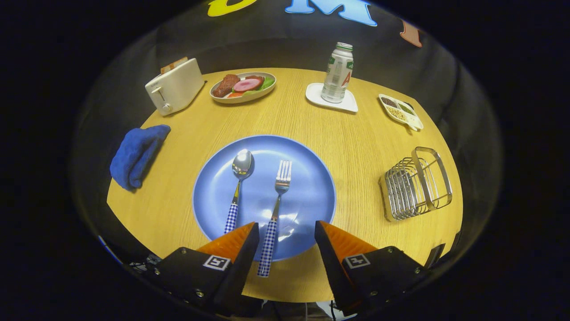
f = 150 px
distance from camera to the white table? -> I can't see the white table here.
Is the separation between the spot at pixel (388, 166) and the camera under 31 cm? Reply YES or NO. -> YES.
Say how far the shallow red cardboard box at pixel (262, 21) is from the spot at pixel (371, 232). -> I can't see the shallow red cardboard box here.
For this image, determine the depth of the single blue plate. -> The z-distance from the camera to the single blue plate is 20 cm.
